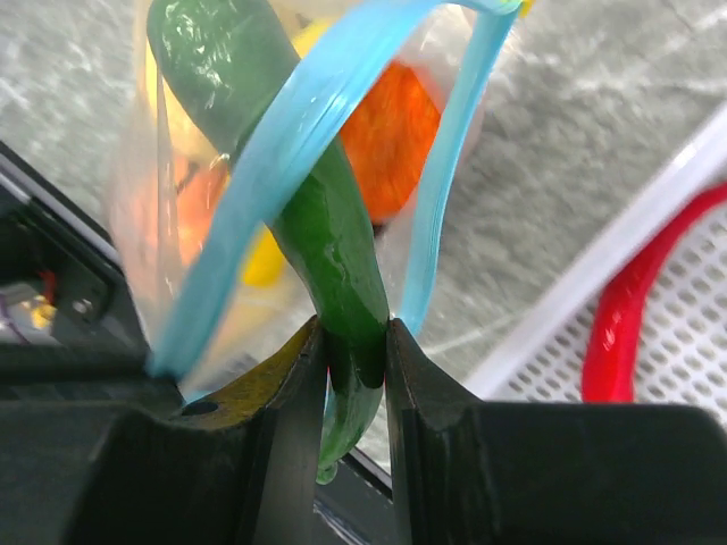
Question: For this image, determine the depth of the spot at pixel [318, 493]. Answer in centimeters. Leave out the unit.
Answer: 41.0

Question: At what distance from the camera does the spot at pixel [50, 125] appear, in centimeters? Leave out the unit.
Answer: 38.2

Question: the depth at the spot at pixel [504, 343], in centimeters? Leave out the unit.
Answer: 19.7

